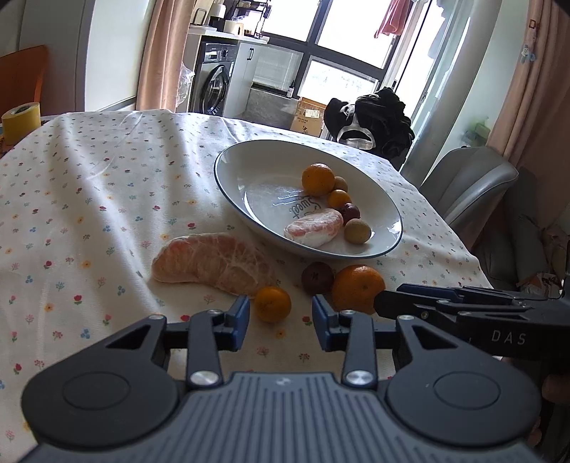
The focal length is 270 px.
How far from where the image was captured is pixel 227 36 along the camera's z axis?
4.503ft

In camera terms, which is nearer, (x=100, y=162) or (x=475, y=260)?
(x=100, y=162)

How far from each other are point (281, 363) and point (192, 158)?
25.4 cm

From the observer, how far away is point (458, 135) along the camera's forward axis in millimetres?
1048

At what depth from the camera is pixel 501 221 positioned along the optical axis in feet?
3.46

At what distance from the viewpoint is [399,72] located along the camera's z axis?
5.838 feet

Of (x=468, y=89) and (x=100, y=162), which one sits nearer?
(x=100, y=162)

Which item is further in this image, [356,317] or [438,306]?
[438,306]

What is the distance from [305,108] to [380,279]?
2.40m

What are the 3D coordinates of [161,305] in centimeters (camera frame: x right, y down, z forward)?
(-8.3, 4.6, 16.4)

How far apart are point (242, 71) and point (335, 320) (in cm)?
245.6

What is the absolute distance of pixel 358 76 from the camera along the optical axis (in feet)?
7.50

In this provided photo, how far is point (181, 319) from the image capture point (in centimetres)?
16.2

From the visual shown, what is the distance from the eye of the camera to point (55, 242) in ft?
0.53

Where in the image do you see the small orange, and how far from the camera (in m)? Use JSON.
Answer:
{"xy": [271, 303], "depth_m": 0.171}

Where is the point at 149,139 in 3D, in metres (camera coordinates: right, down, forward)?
(-0.191, -0.142, 0.329)

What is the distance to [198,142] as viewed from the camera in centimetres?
35.4

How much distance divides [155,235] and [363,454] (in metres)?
0.21

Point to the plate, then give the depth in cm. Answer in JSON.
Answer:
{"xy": [232, 171], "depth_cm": 26.9}
